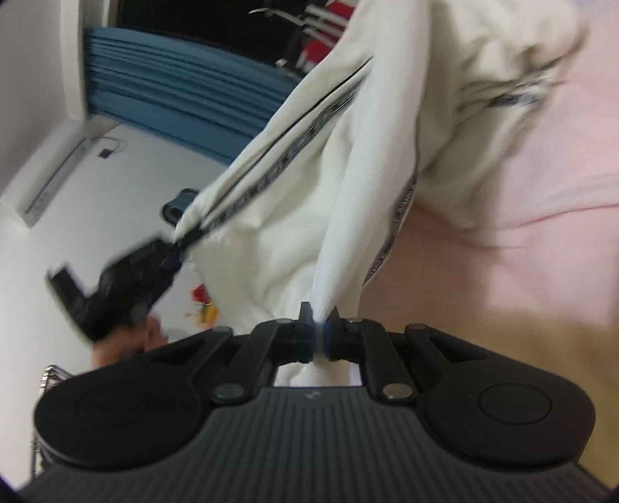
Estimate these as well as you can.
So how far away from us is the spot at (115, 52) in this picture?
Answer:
roughly 56.0 in
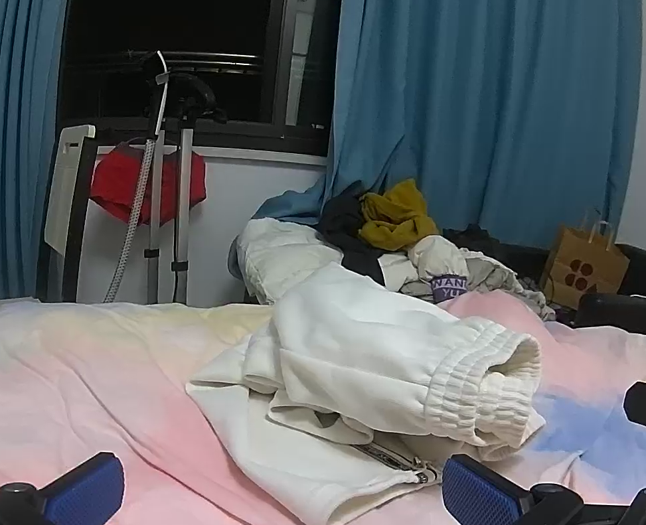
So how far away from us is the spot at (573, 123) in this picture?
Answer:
roughly 79.0 in
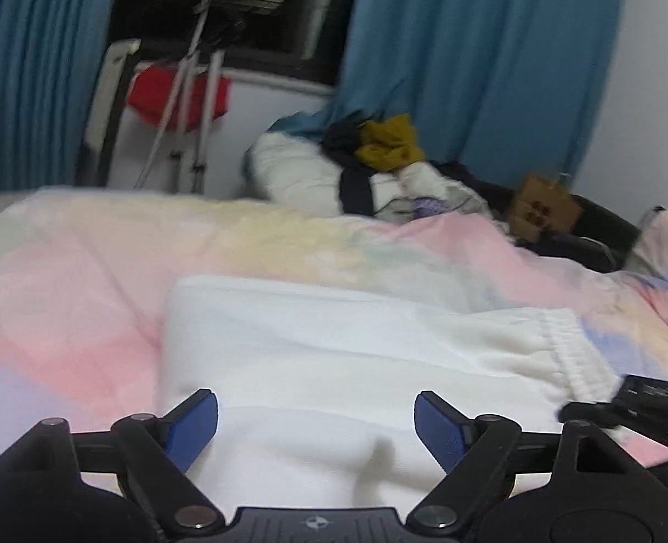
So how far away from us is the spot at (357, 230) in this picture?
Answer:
roughly 28.7 in
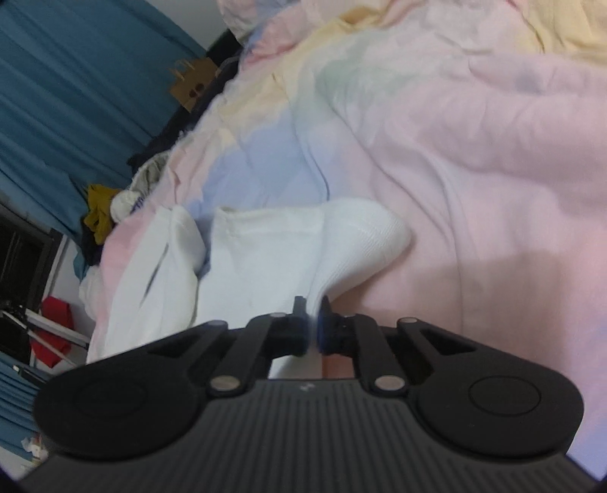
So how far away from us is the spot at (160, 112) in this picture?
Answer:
roughly 59.7 in
